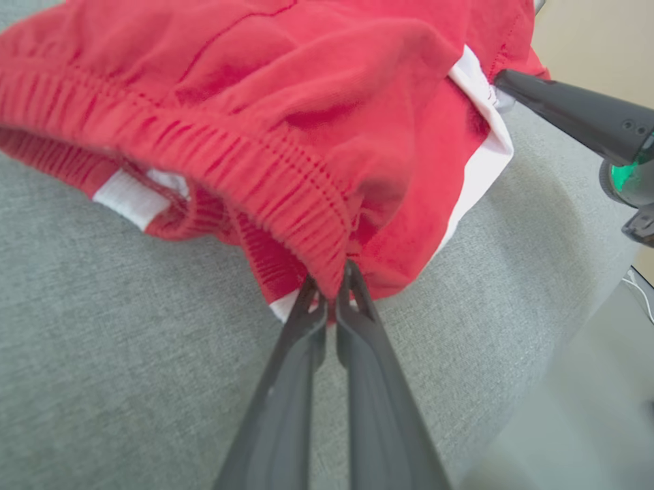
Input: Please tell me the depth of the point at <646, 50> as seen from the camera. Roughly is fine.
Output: Around 79 centimeters
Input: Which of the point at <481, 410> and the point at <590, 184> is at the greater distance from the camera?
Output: The point at <590, 184>
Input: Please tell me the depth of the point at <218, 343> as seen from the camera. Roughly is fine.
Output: Around 10 centimeters
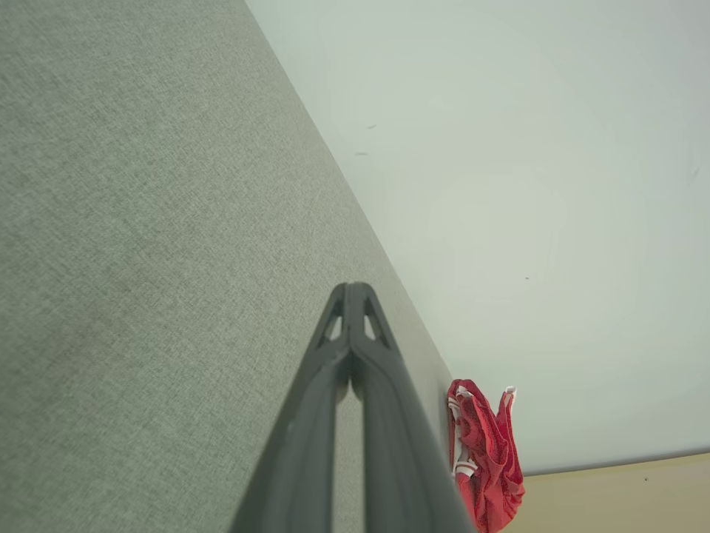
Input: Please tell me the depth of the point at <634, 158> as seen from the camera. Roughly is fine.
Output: Around 55 centimeters
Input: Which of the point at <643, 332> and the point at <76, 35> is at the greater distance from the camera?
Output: The point at <643, 332>
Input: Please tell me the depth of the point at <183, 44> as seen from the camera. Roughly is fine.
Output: Around 26 centimeters
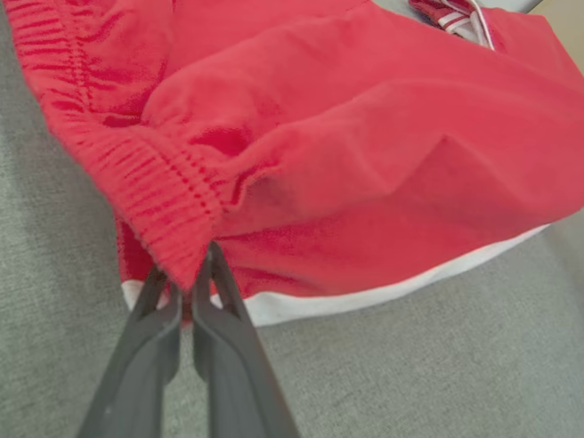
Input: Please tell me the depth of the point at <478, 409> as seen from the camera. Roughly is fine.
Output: Around 21 centimeters
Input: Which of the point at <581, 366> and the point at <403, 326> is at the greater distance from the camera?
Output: The point at <581, 366>
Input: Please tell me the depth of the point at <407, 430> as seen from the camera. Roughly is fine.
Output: Around 18 centimeters
